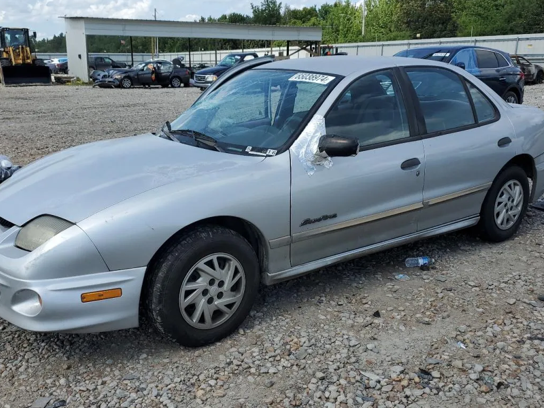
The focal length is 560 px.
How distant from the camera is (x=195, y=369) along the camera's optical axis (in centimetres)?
303

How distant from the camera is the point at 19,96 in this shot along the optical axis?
22.8 m

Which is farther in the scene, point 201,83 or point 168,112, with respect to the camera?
point 201,83

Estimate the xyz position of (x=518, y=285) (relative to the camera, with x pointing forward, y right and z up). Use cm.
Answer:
(406, 178, -59)

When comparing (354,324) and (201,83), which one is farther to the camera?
(201,83)

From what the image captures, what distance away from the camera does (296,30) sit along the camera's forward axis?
41425 millimetres

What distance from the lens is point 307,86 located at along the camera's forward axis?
3.90m

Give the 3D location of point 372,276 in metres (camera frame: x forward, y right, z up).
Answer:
(4.22, 0.76, -0.55)

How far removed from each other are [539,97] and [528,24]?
46634 millimetres

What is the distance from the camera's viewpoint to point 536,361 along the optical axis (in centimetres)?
311

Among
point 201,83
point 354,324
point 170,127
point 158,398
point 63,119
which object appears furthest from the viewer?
point 201,83

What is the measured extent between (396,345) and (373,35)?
265 feet

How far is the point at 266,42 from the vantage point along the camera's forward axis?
6201 centimetres

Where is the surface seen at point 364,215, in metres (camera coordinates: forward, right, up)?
(3.77, 0.62, -0.08)

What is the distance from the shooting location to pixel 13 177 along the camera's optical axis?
3.74 m

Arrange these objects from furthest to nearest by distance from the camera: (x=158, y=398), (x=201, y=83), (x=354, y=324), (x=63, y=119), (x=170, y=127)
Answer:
(x=201, y=83) → (x=63, y=119) → (x=170, y=127) → (x=354, y=324) → (x=158, y=398)

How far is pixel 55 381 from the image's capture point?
2.91m

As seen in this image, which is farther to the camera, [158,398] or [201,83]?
[201,83]

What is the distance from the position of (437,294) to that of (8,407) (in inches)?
109

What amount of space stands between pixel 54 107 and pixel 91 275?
53.1ft

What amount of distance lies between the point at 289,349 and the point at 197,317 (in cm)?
57

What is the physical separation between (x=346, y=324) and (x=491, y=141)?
6.78 ft

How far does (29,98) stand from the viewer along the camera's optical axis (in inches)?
852
